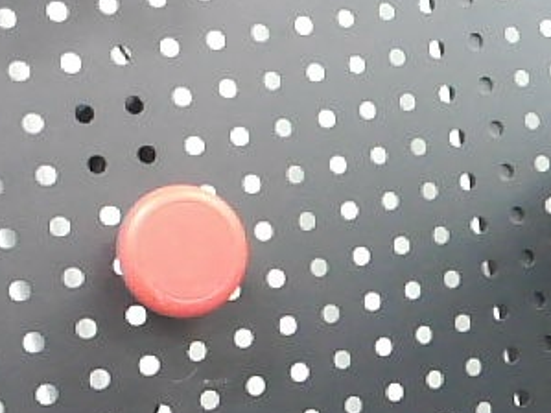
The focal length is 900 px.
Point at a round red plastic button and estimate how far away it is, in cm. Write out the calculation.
Position in the image: (181, 236)
Opposite edges: (183, 185), (183, 316)
Size in pixels = 316 - 185 = 131 px
Actual size ≈ 3.8 cm
Distance from the camera = focal length * actual size / size in pixels = 900 * 3.8 / 131 = 26.1 cm
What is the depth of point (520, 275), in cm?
32.9
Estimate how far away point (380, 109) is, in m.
0.31
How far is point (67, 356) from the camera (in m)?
0.28
